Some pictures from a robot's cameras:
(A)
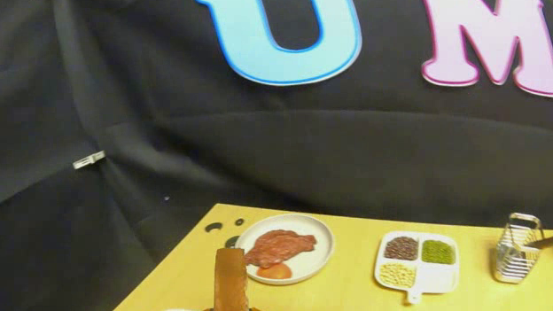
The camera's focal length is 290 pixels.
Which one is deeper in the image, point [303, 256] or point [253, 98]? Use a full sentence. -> Between point [303, 256] and point [253, 98], the one that lies farther from the camera is point [253, 98].
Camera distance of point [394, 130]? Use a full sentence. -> The estimated depth of point [394, 130] from the camera is 0.584 m.
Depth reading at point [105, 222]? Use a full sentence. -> The camera sees point [105, 222] at a depth of 0.762 m.
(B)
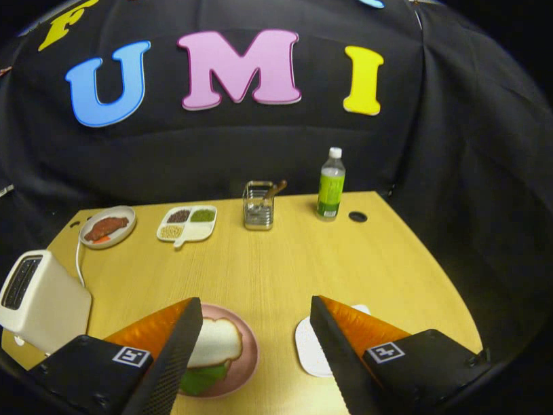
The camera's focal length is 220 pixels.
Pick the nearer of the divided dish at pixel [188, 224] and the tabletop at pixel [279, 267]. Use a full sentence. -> In the comparison between the divided dish at pixel [188, 224] and the tabletop at pixel [279, 267], the closer to the camera is the tabletop.
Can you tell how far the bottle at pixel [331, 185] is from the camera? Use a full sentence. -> Looking through the camera, the bottle at pixel [331, 185] is about 0.543 m away.
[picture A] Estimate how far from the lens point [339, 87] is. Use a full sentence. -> The camera sees point [339, 87] at a depth of 0.586 m.
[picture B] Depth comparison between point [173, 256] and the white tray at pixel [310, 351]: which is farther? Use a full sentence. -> Of point [173, 256] and the white tray at pixel [310, 351], the one with the larger depth is point [173, 256].
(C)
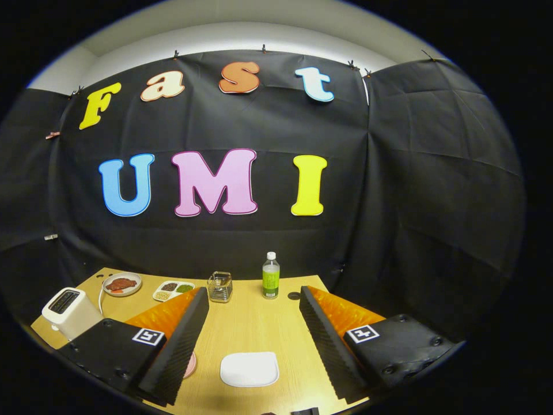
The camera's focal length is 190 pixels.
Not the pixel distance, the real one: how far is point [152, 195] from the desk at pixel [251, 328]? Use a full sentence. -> Measured in 3D, the distance from point [152, 195] to the desk at pixel [251, 328] is 0.741 m.
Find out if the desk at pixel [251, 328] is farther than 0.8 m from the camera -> no
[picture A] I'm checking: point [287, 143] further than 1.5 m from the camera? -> no
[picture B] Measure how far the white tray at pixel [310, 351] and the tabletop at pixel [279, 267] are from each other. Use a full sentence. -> The actual distance between the white tray at pixel [310, 351] and the tabletop at pixel [279, 267] is close to 0.221 m.
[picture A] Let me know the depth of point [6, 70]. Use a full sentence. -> The distance between the lens and point [6, 70] is 0.493 m.
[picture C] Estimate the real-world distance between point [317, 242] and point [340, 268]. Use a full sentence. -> The segment joining point [317, 242] and point [340, 268] has a length of 0.282 m.
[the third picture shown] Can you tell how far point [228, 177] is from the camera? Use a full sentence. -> The distance from the camera to point [228, 177] comes out to 0.778 m.
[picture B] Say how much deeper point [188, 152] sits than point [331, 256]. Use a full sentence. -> Point [188, 152] sits deeper in the scene than point [331, 256], by 0.170 m.
